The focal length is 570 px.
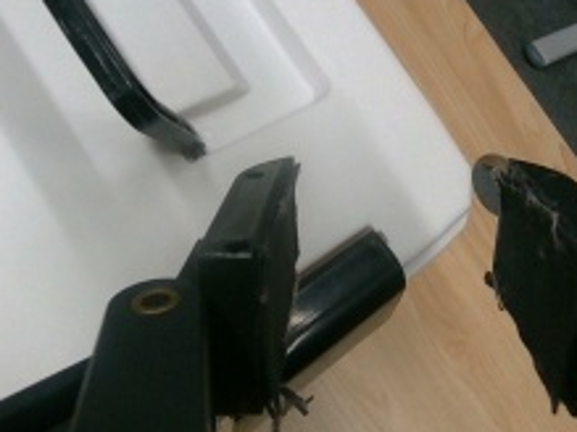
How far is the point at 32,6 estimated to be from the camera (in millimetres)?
168

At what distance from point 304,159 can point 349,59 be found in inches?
1.75

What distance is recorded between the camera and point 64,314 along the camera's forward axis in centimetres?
14.6

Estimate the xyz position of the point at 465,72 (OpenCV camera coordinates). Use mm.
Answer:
(134, -109, 419)

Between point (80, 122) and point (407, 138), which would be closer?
point (80, 122)

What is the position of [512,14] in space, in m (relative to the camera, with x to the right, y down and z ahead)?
(0.564, -0.508, 1.367)

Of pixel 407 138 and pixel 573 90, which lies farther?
pixel 573 90

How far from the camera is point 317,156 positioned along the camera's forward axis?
0.598 feet

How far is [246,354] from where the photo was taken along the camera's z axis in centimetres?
7.8

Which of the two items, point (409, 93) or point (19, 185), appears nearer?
point (19, 185)

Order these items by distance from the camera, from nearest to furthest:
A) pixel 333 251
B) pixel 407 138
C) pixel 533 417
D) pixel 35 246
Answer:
pixel 35 246, pixel 333 251, pixel 407 138, pixel 533 417

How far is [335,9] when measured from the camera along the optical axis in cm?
20.4

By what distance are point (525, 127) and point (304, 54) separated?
28.7 cm

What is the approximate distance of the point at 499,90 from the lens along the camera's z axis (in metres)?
0.424

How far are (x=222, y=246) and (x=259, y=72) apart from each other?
126 mm

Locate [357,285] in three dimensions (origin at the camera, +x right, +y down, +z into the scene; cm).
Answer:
(2.1, 2.0, 17.0)

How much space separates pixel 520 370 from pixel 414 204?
219mm

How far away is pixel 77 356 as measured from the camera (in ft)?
0.474

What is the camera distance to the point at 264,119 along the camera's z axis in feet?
0.609

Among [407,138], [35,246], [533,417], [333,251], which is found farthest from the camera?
[533,417]

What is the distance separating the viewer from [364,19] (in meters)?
0.206

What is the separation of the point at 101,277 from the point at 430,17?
358mm
